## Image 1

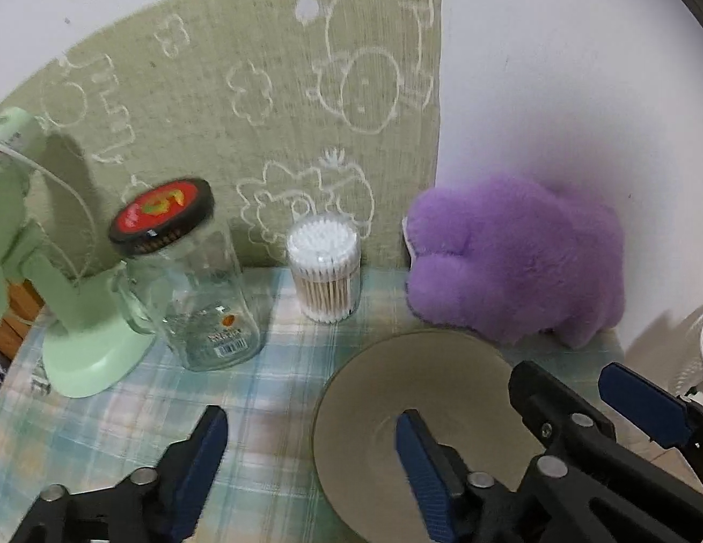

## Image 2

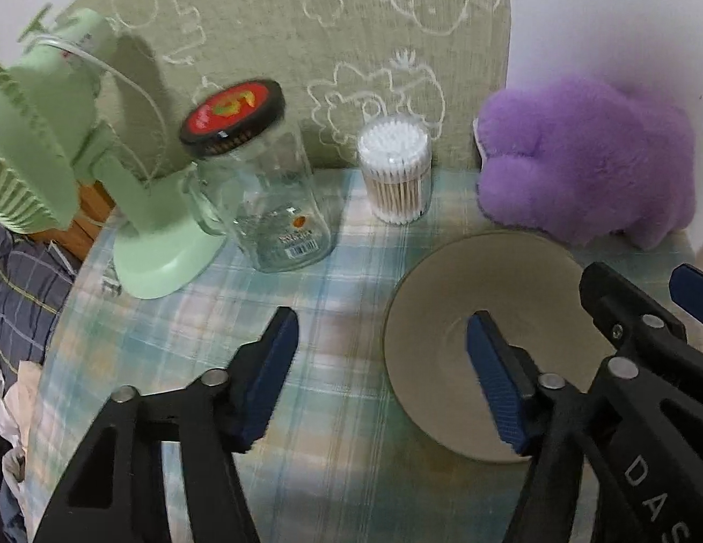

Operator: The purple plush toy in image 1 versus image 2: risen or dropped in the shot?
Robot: dropped
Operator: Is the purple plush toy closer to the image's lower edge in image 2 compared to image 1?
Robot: no
